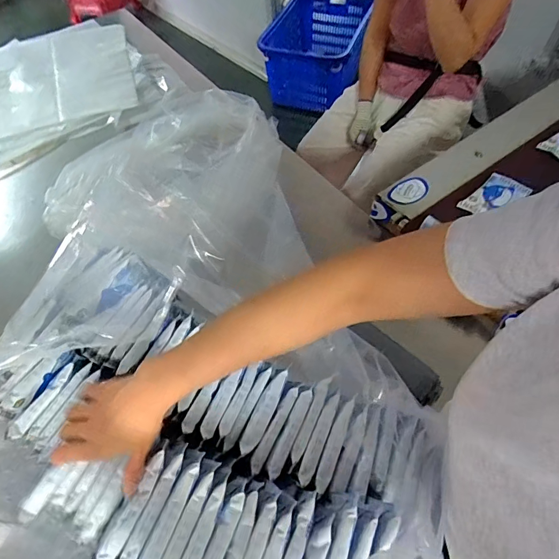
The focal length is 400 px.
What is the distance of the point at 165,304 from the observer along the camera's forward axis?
1.935 ft

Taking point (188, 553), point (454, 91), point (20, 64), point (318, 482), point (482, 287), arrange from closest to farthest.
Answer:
point (482, 287) → point (188, 553) → point (318, 482) → point (454, 91) → point (20, 64)

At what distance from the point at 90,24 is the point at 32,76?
1.368 ft

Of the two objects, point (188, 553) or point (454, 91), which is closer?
point (188, 553)

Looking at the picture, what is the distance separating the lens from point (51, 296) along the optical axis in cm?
64.2

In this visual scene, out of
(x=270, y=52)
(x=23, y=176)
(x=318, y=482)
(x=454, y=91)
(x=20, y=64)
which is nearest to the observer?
(x=318, y=482)

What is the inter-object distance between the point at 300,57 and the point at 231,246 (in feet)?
7.014

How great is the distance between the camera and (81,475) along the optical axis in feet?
1.404

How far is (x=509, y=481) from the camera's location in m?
0.233

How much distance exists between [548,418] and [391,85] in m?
1.348

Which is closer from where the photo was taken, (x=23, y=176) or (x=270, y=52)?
(x=23, y=176)

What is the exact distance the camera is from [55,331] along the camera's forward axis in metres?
0.568

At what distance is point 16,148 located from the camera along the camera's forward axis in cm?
123.5

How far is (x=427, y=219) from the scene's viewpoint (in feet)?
2.645

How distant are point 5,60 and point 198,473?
5.723ft

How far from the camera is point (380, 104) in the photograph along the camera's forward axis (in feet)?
4.541

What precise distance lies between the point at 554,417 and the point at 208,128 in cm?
113.5

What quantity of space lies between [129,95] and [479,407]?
1.374 m

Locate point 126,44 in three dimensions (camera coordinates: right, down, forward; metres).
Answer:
(-0.560, -0.861, 1.466)

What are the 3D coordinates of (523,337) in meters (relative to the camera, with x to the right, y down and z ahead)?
(0.161, 0.038, 0.265)

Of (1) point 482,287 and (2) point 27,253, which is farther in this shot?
(2) point 27,253

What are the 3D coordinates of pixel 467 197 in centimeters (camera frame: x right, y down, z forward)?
(40.6, -17.7, 86.6)

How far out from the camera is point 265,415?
0.520 metres
